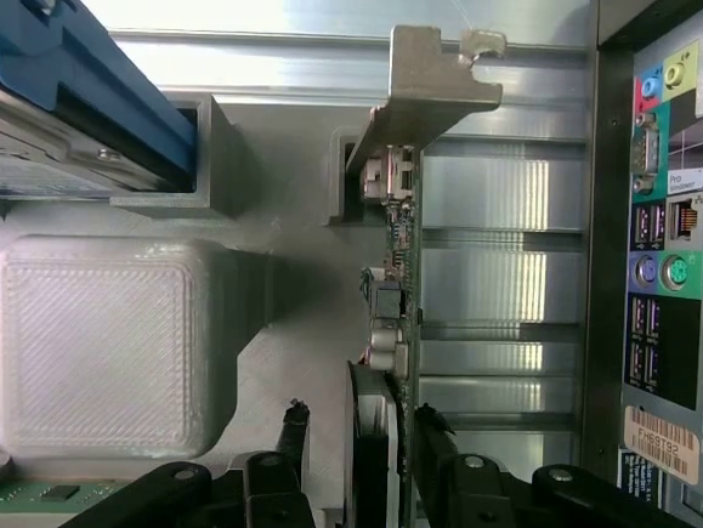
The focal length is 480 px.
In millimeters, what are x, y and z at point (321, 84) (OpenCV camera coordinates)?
(-13, -76, 205)

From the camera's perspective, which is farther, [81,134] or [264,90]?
[264,90]

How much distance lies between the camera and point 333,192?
162 mm

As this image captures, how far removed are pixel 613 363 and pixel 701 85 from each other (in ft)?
0.35

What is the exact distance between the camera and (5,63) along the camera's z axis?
0.223 feet

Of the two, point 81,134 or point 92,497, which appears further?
point 92,497

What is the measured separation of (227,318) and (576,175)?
0.620 feet

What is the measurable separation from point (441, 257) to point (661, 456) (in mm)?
109

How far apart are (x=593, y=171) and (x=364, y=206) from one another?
3.72 inches

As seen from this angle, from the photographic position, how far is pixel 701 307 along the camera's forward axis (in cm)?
15.7

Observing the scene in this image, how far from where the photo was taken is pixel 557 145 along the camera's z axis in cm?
21.0

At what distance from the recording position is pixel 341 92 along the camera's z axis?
0.673ft

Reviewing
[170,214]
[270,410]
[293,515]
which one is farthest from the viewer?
[270,410]

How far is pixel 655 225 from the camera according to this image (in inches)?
7.06

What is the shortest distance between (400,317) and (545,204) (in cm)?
11.4

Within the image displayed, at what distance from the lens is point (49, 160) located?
0.379 ft

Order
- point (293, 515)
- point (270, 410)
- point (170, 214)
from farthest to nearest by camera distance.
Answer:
point (270, 410), point (170, 214), point (293, 515)

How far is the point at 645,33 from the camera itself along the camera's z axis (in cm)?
18.0

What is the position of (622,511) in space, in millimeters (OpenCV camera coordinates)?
(49, 45, 85)

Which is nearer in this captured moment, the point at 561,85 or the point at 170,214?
the point at 170,214

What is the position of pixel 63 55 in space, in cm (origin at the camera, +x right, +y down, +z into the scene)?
(-4.9, -3.6, 8.1)

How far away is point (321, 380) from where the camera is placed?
20.0 centimetres

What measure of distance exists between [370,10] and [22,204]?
0.542 feet
